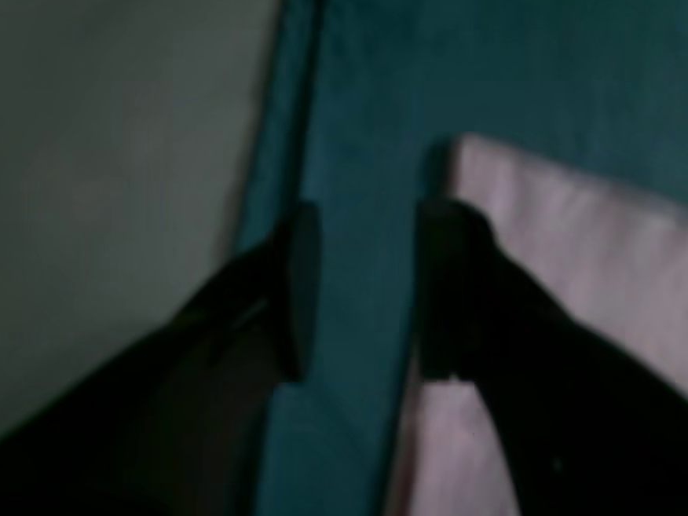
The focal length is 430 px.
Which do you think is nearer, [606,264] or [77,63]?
[77,63]

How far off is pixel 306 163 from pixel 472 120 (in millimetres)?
88

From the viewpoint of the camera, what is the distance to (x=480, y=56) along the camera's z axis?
21.3cm

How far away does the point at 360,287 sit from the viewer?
0.20 meters

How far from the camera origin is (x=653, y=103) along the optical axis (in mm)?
241

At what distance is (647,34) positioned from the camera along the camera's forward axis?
24.2cm

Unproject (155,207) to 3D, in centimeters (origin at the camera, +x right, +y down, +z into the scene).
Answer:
(-7.3, -1.9, 17.4)

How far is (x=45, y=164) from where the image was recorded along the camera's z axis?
0.17m

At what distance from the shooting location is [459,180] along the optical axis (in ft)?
0.69

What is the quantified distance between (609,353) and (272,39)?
0.18 m

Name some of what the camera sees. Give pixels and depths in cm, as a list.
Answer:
- T-shirt (656,294): 24.5 cm

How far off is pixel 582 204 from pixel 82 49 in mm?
243

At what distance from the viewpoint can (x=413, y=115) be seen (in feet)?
0.67

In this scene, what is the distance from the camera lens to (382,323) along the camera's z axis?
199mm

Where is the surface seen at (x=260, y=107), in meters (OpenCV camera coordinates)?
(-0.034, -0.063, 0.185)

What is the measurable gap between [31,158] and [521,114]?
0.712ft

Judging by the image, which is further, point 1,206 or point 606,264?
point 606,264
